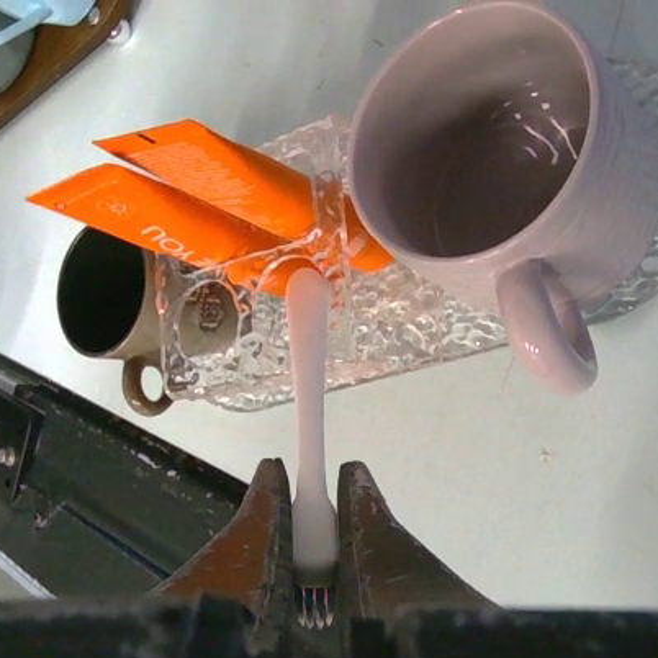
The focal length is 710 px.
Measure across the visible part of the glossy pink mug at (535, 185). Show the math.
Real size: about 11.8 cm
Opposite edges: (388, 62), (634, 268)
Size in pixels = sqrt((634 - 388)^2 + (268 - 62)^2) = 321 px
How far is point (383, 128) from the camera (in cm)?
26.5
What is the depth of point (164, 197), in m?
0.256
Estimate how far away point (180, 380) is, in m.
0.314
